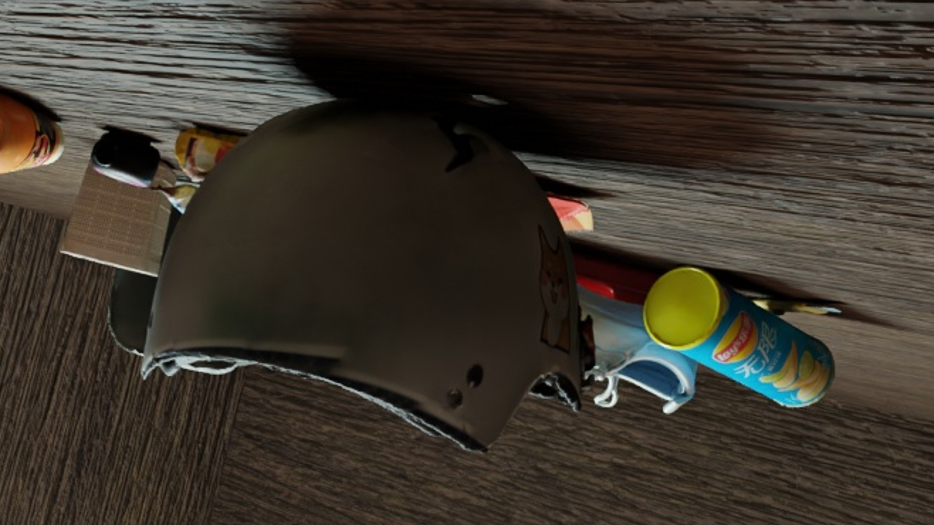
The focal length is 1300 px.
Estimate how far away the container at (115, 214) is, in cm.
130.7
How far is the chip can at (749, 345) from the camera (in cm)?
113.2
